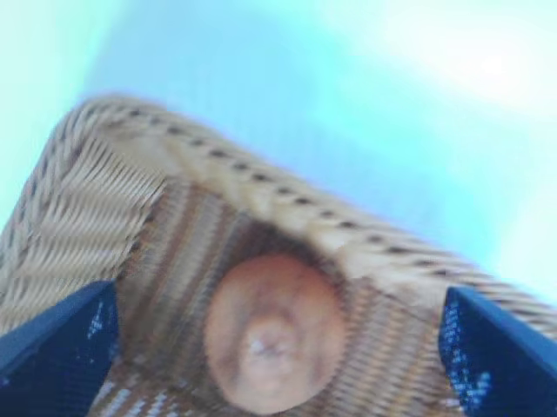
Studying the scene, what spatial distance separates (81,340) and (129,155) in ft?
0.525

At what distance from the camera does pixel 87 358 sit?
0.340ft

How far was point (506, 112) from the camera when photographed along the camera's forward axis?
0.300 metres

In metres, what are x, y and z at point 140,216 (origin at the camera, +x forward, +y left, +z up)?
(0.283, 0.089, -0.011)

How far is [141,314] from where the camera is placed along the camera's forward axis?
0.288 metres

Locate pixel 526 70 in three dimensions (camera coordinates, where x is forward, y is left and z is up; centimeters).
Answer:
(29.6, -16.1, 8.4)

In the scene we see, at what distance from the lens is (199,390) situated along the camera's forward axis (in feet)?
0.940

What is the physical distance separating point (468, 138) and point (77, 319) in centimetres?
27.3

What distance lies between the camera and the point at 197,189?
0.282 metres

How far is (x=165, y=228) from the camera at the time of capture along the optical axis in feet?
0.945

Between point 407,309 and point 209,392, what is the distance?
5.35 inches

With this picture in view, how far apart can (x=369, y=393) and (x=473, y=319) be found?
0.204 meters

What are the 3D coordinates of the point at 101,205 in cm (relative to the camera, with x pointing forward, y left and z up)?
(26.1, 10.5, -0.4)

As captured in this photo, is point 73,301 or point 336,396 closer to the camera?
point 73,301

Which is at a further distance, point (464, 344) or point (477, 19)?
point (477, 19)

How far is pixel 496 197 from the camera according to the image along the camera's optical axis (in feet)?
0.989

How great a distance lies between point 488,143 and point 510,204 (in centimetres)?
4.3

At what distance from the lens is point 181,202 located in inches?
11.26

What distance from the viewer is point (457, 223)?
30.0 cm

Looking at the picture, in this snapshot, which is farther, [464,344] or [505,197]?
[505,197]

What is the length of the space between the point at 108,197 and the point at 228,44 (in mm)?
125
